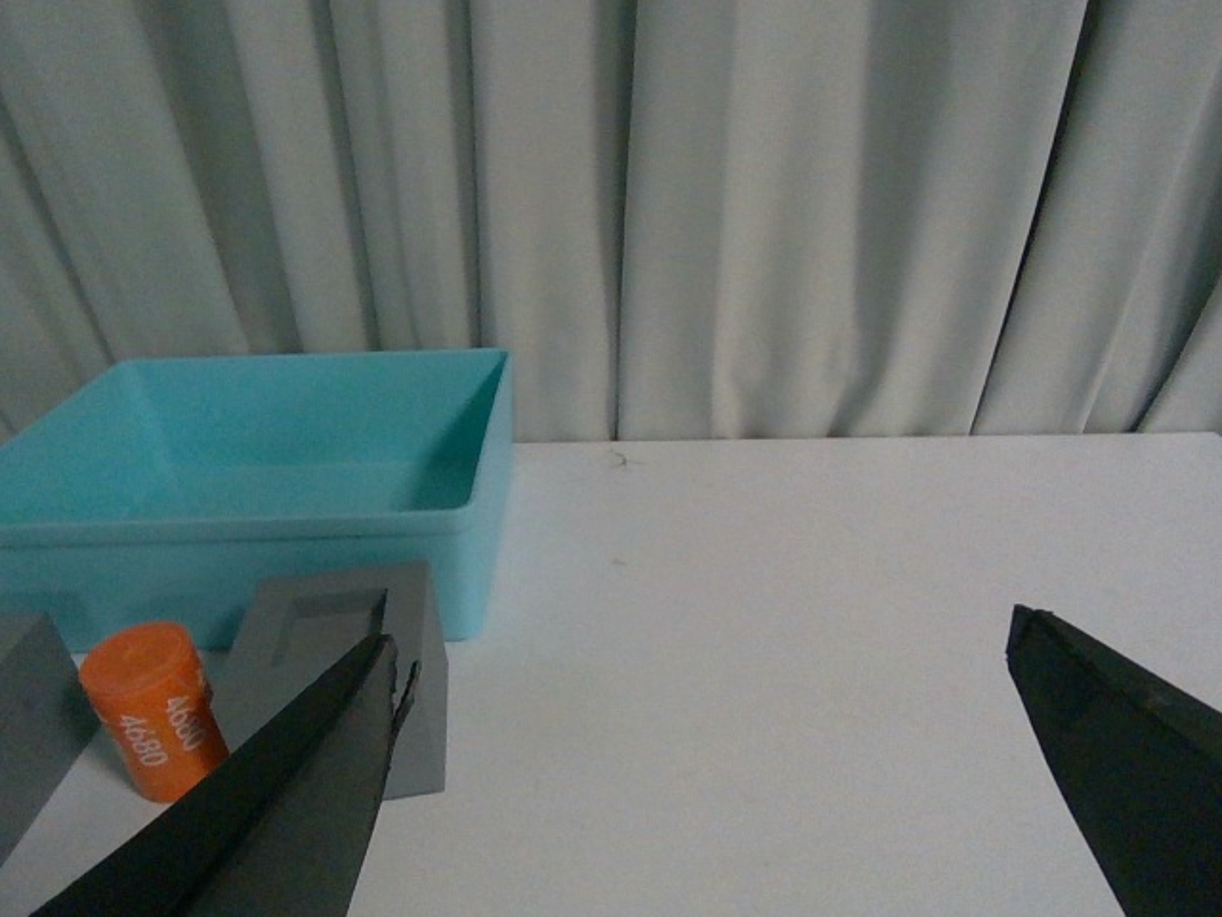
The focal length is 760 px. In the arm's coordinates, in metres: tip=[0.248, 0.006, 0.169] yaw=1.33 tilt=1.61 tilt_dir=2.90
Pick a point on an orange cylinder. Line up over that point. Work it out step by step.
Orange cylinder: at (142, 677)
Going straight down, the gripper lands: below the picture
Offset right in the picture ≈ -0.228 m
Offset up in the picture ≈ 0.183 m
Picture right, in the arm's axes = (cos(yaw), sin(yaw)) = (cos(1.33), sin(1.33)) = (0.238, 0.971)
Picture up, in the arm's axes = (-sin(yaw), cos(yaw)) = (-0.971, 0.238)
Move = offset right * picture right + offset up * picture up = -0.228 * (0.238, 0.971) + 0.183 * (-0.971, 0.238) = (-0.232, -0.178) m
Target = tip + move = (0.248, 0.006) + (-0.232, -0.178) = (0.016, -0.172) m
Length of the move = sqrt((-0.232)^2 + (-0.178)^2) = 0.292 m
Lined up before moving (within 0.02 m)? 0.292 >= 0.02, so no
